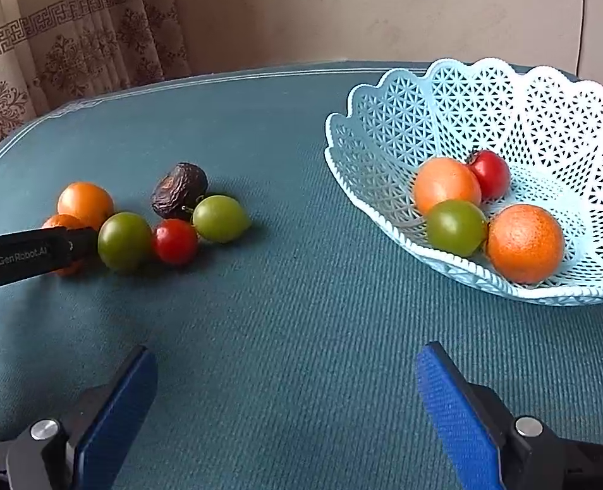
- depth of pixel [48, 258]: 16.4 centimeters
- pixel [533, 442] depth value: 6.3 centimeters
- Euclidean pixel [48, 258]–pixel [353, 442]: 16.4 centimeters
